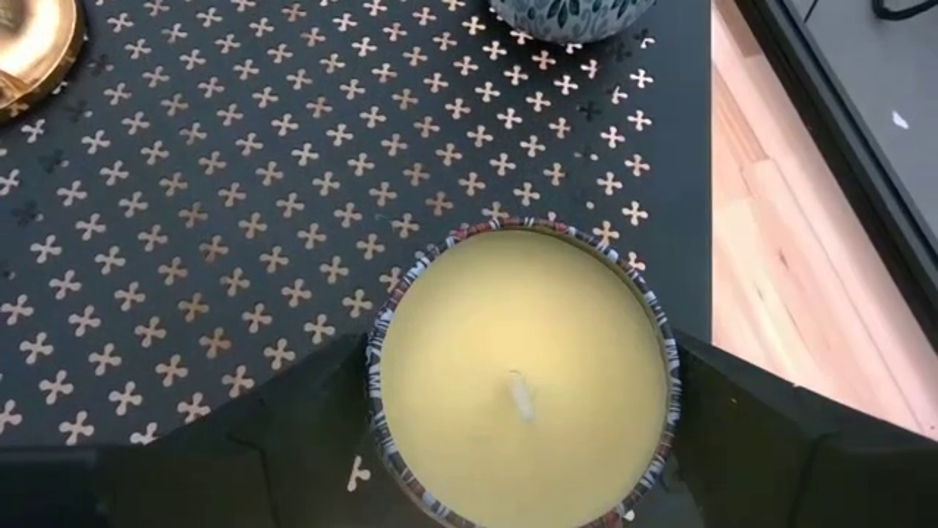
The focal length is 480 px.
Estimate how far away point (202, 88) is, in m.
0.137
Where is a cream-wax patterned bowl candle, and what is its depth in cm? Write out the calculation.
Pixel: (525, 386)
Edges: (368, 373), (677, 373)
Size in pixels = 677 - 368 = 309 px
Actual size ~ 5.7 cm
Distance = focal length * actual size / size in pixels = 480 * 5.7 / 309 = 8.9 cm
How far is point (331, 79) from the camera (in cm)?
14.2
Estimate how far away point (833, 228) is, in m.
0.302
